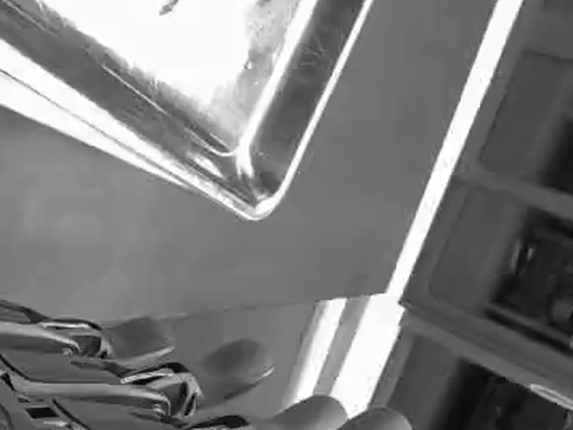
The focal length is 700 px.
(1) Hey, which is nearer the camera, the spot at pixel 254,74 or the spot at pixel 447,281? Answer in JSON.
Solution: {"value": "spot at pixel 254,74"}
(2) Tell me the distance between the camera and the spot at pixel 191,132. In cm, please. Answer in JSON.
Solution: {"value_cm": 23.9}
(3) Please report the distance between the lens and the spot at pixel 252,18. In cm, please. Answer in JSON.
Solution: {"value_cm": 24.4}
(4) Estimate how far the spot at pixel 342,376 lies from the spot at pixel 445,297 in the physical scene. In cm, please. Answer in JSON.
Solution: {"value_cm": 60.7}
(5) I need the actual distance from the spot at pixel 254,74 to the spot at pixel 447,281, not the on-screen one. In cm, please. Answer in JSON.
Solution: {"value_cm": 293.7}
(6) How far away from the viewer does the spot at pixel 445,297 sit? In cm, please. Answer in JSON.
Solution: {"value_cm": 308.3}
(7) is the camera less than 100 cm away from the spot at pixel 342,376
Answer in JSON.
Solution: {"value": false}
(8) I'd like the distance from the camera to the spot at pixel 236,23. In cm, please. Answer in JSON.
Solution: {"value_cm": 23.9}
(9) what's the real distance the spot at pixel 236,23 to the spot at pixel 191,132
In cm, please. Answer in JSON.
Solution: {"value_cm": 4.0}
